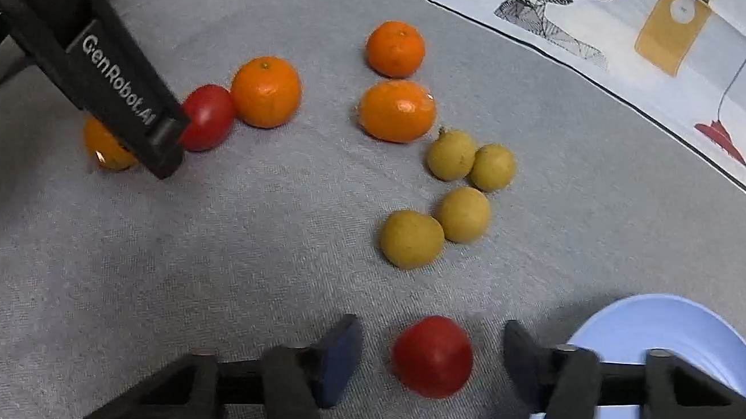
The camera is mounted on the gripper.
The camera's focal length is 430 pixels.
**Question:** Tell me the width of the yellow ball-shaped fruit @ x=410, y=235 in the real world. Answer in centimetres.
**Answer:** 2.7

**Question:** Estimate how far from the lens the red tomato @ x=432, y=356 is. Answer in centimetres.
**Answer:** 14.9

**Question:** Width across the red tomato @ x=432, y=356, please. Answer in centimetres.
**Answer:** 3.0

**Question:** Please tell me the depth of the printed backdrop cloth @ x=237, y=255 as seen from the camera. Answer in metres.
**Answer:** 0.169

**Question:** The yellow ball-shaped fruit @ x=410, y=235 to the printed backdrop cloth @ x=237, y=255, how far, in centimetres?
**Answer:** 7.5

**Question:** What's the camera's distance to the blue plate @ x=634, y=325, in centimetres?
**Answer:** 19.3

